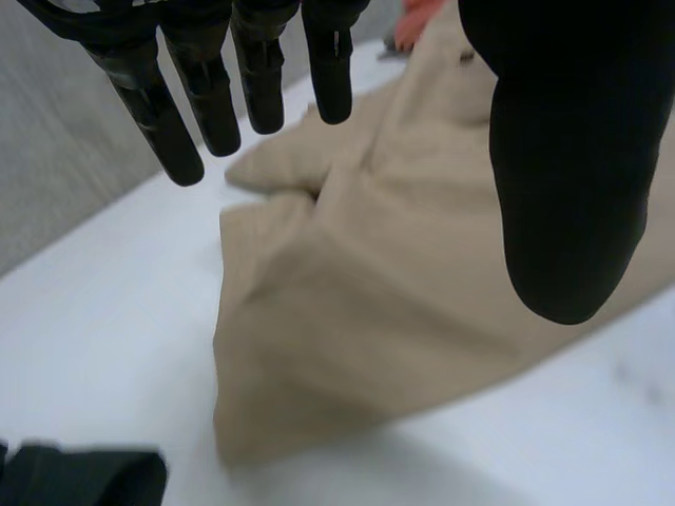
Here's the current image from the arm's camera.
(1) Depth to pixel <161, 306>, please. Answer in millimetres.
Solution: 359 millimetres
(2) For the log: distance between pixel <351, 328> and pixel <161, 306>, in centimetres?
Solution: 19.6 centimetres
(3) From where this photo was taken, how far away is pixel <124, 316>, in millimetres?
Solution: 369 millimetres
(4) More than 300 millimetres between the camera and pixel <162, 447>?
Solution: no
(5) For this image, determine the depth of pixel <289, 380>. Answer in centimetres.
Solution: 23.7 centimetres
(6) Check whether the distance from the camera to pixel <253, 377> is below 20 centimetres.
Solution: no
